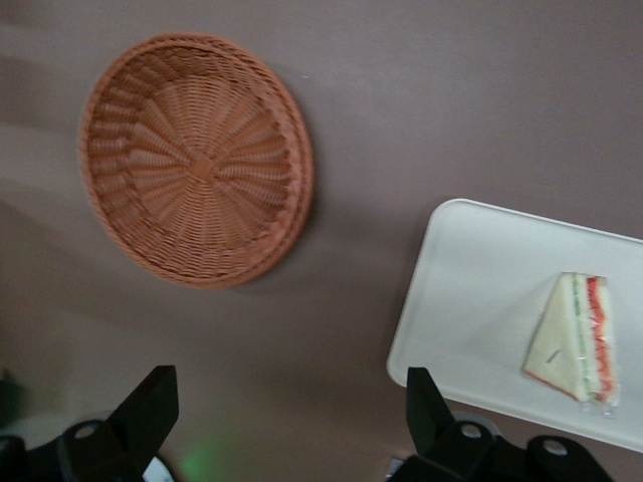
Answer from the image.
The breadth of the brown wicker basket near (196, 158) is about 28.5 centimeters.
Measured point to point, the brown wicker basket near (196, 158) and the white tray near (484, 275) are 38.9 centimeters apart.
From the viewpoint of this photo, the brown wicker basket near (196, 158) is 49.1 centimeters away.
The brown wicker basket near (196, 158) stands 5.9 centimeters high.
